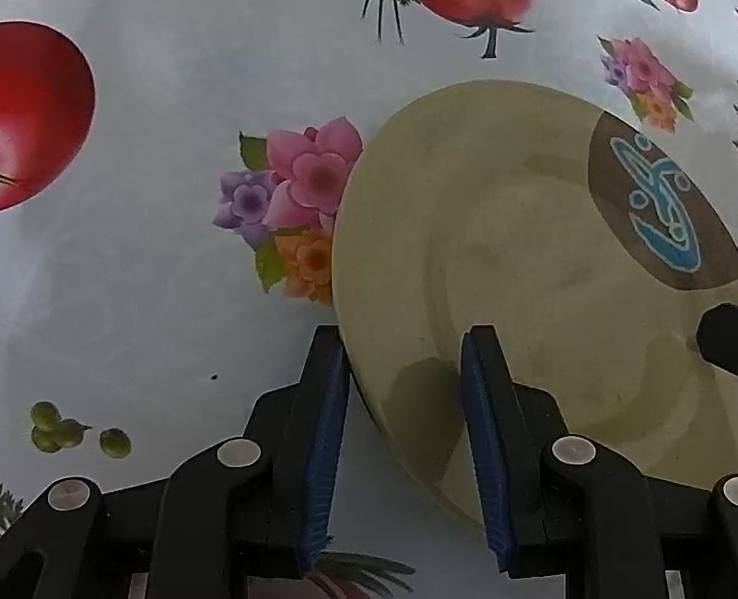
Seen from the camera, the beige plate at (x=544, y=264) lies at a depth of 15.8 cm.
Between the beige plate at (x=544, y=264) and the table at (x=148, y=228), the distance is 11.0 cm.
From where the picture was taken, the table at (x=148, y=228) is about 13.9 cm away.
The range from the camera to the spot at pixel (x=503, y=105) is 16.1 cm.
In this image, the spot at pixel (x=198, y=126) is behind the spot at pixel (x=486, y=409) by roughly 5.8 cm.
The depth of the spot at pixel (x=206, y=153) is 15.0 cm.
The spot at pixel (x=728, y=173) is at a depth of 22.1 cm.
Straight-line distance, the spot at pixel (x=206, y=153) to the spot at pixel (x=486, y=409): 10.4 cm.
